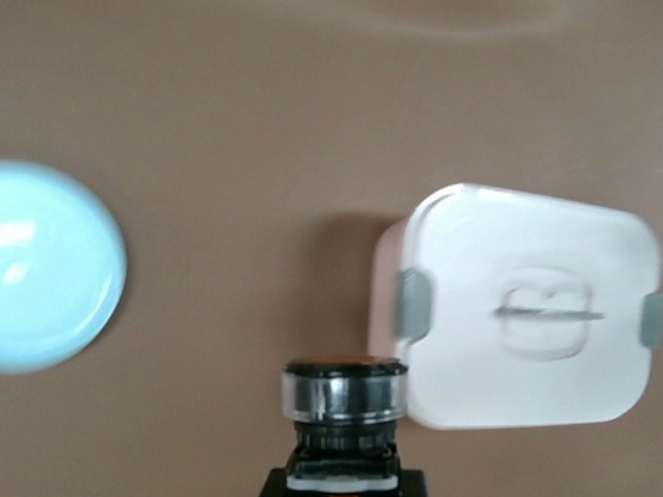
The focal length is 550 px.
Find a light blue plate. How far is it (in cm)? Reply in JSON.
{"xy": [24, 247], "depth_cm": 51.3}
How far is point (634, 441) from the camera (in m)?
0.85
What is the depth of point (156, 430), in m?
0.58
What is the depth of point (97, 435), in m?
0.55
